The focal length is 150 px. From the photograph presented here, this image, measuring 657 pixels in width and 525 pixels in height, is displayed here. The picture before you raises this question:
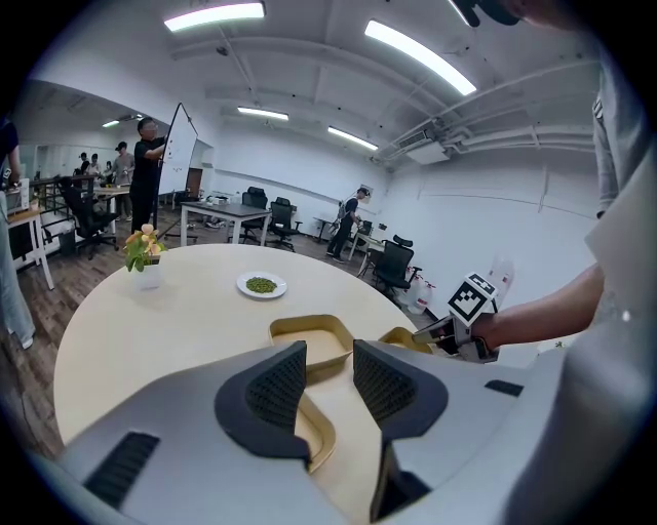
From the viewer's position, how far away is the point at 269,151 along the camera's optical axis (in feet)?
13.191

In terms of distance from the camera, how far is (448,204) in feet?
7.994

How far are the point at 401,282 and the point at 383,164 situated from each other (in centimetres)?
438.2

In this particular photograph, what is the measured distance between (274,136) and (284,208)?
2.880 m

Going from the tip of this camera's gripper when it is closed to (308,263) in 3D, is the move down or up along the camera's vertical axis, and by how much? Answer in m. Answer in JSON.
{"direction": "up", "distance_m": 0.064}

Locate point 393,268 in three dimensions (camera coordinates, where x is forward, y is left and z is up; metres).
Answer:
(2.465, -1.117, -0.051)

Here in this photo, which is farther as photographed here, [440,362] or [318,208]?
[318,208]

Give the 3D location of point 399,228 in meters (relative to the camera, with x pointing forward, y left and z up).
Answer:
(3.814, -1.932, 0.984)

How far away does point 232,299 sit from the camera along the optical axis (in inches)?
14.50

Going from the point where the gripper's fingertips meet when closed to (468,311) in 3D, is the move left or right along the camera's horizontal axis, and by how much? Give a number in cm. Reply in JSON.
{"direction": "right", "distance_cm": 23.4}

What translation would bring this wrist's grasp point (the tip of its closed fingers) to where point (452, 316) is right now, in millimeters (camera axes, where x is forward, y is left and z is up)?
(121, -223, -41)

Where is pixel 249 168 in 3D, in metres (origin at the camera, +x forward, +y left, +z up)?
(4.149, 2.448, 3.082)

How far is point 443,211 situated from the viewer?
251.5cm

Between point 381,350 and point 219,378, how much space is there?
0.092 meters

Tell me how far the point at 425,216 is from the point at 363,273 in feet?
6.184

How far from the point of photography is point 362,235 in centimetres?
357.4

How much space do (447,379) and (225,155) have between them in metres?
6.238

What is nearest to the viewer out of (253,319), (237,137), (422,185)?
(253,319)

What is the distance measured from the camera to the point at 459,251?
2.066m

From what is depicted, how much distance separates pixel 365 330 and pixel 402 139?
4.081 m

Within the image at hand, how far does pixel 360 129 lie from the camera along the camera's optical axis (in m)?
3.221

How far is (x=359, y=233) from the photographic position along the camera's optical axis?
12.231 ft

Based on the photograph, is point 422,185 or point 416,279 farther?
point 422,185

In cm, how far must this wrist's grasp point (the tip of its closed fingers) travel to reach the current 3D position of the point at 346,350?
25.2

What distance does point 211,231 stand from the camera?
120.86 inches

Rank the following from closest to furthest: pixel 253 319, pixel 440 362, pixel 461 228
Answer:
1. pixel 440 362
2. pixel 253 319
3. pixel 461 228

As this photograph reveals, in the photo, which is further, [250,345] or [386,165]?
[386,165]
